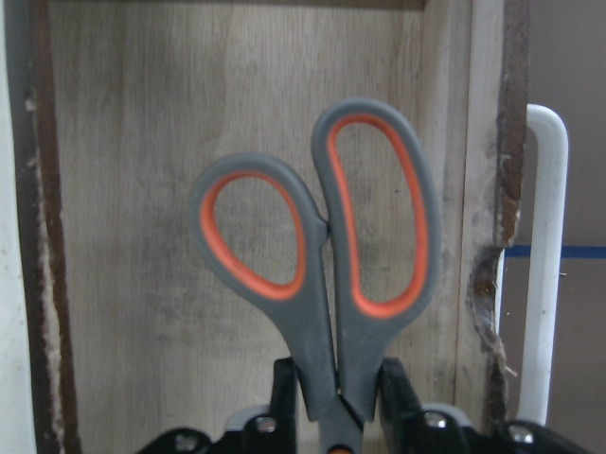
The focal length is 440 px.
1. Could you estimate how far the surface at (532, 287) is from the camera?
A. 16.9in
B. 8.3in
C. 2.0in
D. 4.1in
B
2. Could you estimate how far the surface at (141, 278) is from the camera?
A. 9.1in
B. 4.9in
A
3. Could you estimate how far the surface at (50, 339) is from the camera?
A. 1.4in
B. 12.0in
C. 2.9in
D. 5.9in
D
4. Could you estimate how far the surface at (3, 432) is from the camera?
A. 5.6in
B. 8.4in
A
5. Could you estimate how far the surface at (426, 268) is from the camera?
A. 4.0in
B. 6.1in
B
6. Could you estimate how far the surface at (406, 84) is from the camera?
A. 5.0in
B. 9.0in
B
